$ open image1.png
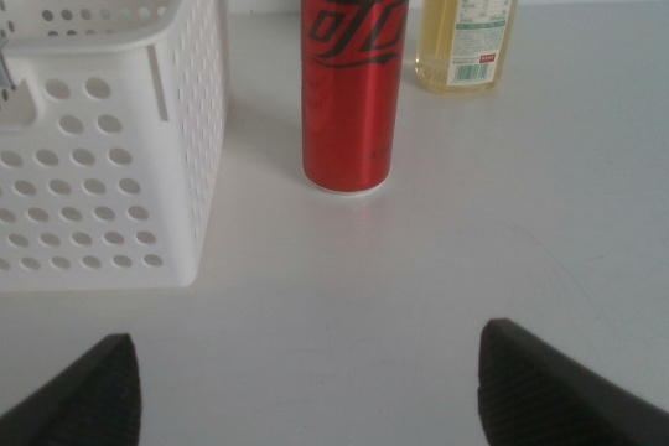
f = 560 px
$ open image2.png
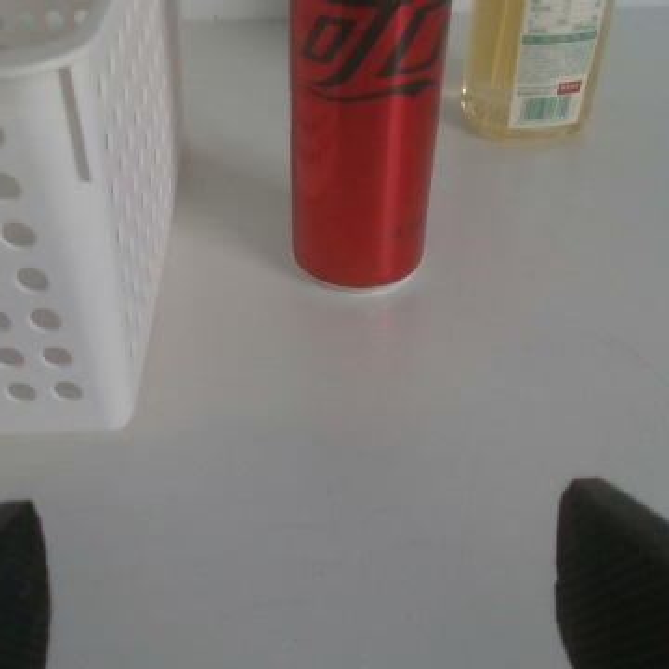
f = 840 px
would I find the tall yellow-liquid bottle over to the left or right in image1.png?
right
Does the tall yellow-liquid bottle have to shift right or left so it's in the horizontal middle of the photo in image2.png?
left
